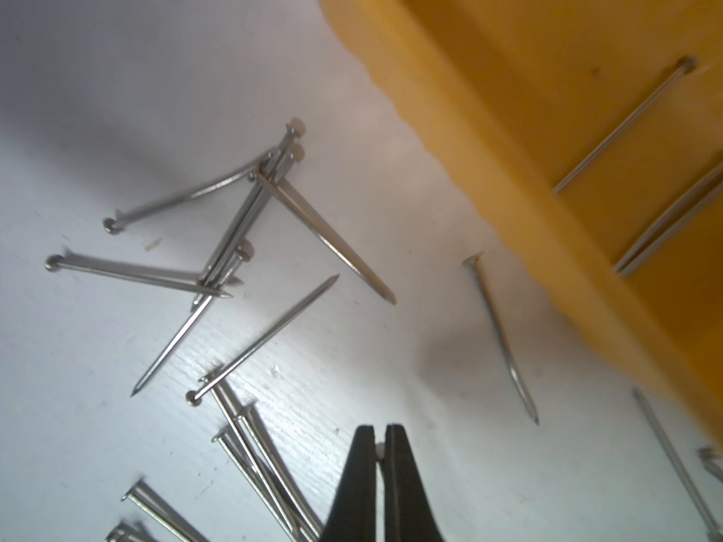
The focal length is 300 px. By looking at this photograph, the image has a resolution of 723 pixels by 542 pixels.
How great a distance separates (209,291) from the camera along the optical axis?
0.129m

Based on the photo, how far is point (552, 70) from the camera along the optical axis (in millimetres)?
117

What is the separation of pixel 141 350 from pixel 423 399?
0.120m

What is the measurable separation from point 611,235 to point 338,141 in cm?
11.9

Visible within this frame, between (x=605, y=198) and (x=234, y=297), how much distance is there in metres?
0.158

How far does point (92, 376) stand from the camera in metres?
0.134

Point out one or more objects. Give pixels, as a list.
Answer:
- shallow yellow plastic storage box (484, 155)

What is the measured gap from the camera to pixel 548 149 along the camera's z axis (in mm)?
119

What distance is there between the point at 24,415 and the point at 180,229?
98mm

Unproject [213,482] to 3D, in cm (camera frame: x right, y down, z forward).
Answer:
(-6.3, 8.5, 13.5)

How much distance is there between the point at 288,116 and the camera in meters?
0.124

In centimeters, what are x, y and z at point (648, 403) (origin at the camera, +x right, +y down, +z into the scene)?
(12.7, 5.5, 12.8)

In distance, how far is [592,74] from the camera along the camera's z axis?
0.117 metres

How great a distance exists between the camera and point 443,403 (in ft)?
0.427

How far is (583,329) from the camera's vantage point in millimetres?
121
